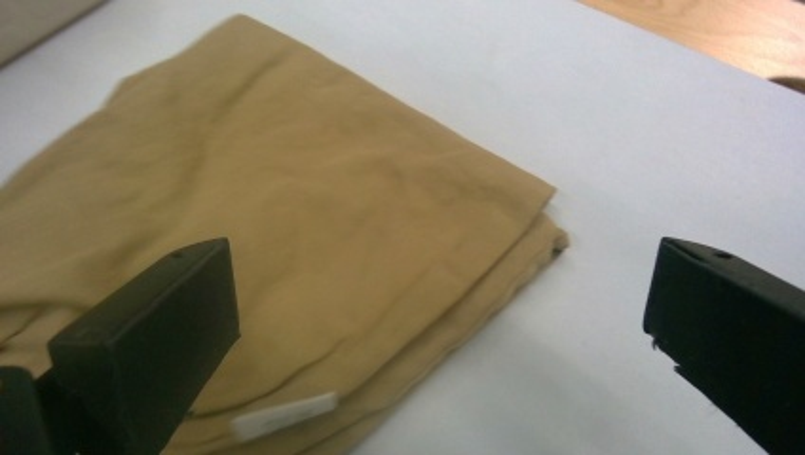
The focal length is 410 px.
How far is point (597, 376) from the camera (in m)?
0.138
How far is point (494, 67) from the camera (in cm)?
20.4
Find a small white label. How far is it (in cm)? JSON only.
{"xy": [283, 416], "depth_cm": 11.9}
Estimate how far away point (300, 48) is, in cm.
19.6
